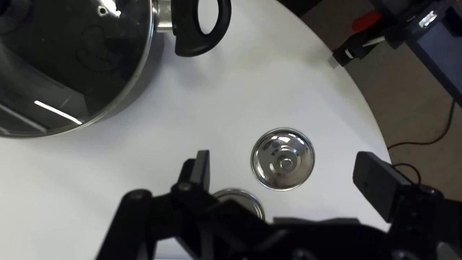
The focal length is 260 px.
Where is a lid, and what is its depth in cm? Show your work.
Location: (283, 152)
Endpoints: (251, 159), (314, 159)
Size in pixels = 314 - 251 = 63 px
Actual size ≈ 9.4 cm
Distance = focal length * actual size / size in pixels = 260 * 9.4 / 63 = 38.8 cm
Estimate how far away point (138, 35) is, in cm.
29.4
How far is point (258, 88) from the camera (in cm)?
37.6
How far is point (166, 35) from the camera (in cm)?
36.1
